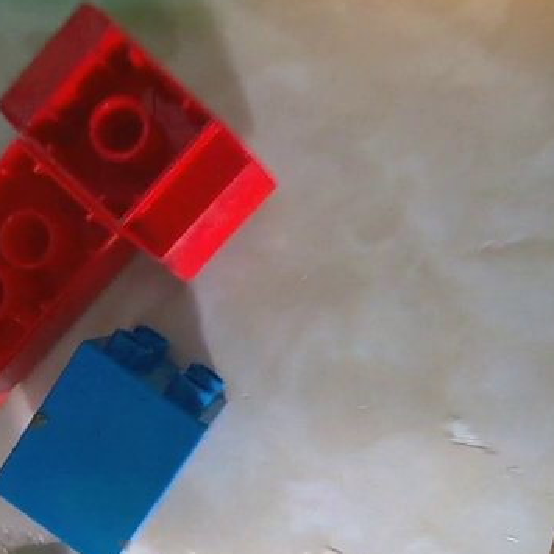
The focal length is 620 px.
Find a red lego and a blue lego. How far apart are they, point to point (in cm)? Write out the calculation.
Red lego: at (131, 144), depth ≈ 13.6 cm
Blue lego: at (122, 420), depth ≈ 12.5 cm
Offset in the image plane ≈ 6.0 cm
Depth offset = 13.6 − 12.5 = 1.1 cm
Distance = √(offset in the image plane² + depth offset²) = √(6.0² + 1.1²) = 6.1 cm
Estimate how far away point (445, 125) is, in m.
0.147
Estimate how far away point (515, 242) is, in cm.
14.6
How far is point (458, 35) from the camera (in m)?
0.145
